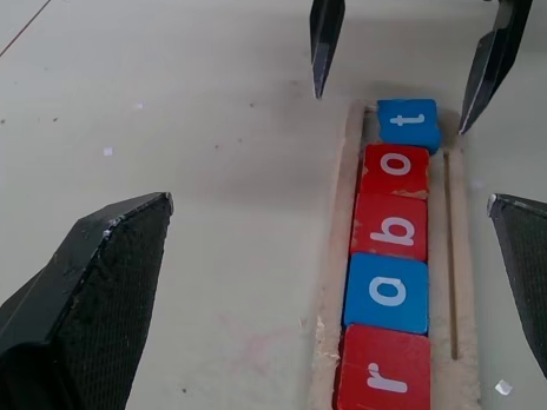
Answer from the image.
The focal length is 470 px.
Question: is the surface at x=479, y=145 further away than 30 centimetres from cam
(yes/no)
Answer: no

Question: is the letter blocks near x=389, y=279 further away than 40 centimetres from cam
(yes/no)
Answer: no

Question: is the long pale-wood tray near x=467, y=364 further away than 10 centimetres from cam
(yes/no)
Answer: yes

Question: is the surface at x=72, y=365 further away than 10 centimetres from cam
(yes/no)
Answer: no

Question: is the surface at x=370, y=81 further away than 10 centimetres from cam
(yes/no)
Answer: yes

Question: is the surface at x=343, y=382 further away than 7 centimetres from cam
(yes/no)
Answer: yes

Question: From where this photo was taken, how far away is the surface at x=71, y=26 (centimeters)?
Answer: approximately 29.6 centimetres

